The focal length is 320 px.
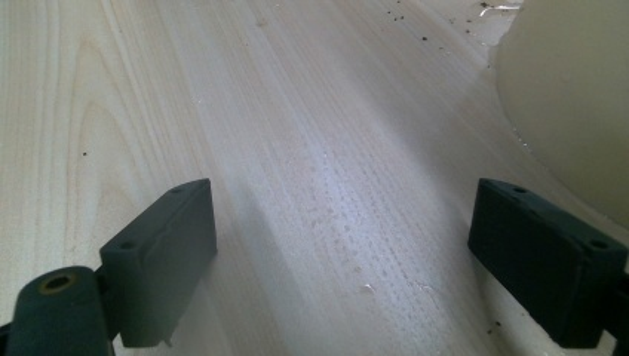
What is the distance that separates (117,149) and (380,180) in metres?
0.10

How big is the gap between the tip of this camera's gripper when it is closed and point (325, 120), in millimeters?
33

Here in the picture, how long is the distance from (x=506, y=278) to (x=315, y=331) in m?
0.05

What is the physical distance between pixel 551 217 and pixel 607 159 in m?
0.05

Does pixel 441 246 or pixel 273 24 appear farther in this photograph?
pixel 273 24

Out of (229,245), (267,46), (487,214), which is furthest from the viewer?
(267,46)

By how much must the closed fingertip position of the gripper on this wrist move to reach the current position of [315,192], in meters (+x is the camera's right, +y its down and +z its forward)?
(-0.008, -0.001, 0.000)

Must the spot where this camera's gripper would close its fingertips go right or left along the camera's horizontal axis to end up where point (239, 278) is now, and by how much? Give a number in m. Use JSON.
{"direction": "left", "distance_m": 0.032}

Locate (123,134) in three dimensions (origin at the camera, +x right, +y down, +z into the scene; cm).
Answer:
(-7.4, -1.7, 12.5)

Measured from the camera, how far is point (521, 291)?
0.240 feet

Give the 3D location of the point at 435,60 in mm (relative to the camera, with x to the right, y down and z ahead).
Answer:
(54, -52, 142)

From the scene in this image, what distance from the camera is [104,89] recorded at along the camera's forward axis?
0.14 m

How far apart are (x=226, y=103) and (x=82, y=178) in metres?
0.06

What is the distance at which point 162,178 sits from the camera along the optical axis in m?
0.12

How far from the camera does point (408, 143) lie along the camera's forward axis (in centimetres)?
12.2

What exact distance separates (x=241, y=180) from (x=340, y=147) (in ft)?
0.13

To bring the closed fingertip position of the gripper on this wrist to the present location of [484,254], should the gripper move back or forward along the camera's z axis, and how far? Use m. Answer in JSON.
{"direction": "back", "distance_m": 0.021}

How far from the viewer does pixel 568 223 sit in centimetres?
6.5

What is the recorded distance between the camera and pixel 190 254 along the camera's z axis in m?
0.07

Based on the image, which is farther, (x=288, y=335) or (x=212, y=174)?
(x=212, y=174)

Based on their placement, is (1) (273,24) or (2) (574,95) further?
(1) (273,24)

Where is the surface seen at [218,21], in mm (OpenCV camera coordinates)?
(-47, -76, 157)

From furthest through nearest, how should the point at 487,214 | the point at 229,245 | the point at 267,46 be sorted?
the point at 267,46 → the point at 229,245 → the point at 487,214

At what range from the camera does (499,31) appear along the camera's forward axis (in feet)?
0.50

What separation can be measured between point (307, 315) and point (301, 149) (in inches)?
2.27

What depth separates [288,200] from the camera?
11.1cm

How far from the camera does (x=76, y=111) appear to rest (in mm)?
131
